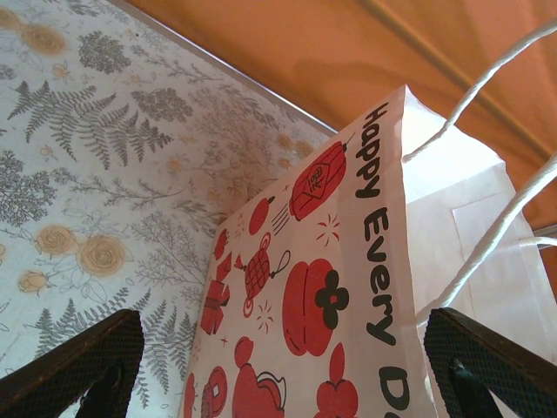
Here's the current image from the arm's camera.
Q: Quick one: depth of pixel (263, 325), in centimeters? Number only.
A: 23.2
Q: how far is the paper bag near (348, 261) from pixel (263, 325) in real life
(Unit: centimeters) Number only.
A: 8.7
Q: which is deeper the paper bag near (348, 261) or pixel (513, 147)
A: pixel (513, 147)
